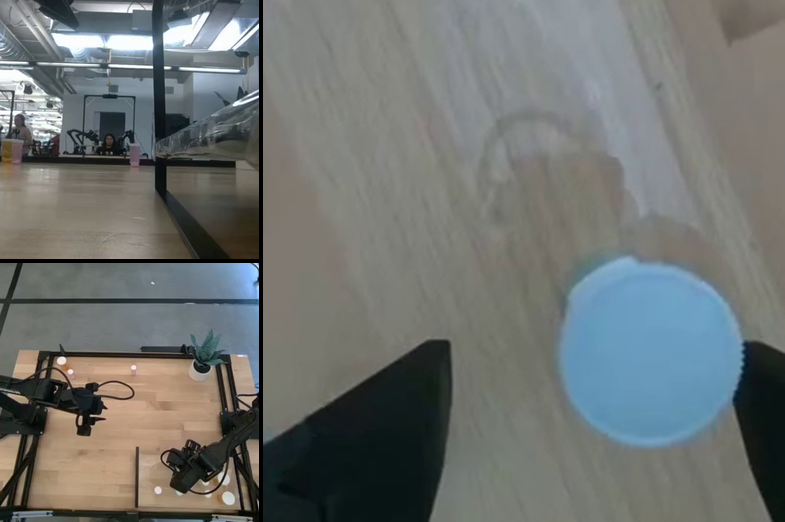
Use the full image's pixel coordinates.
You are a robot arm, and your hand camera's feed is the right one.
The estimated width of the upright white-capped bottle at 650,348 is 26 mm.
Relative to the camera, the upright white-capped bottle at 650,348 sits at a depth of 88 mm.
